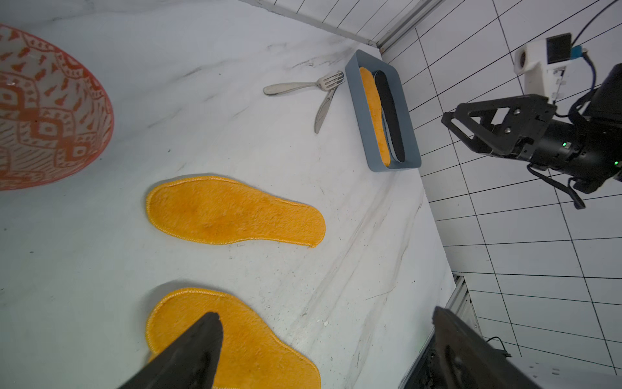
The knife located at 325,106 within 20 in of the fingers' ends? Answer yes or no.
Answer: yes
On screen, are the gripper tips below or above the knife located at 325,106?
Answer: below
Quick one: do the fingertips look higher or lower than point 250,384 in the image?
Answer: higher
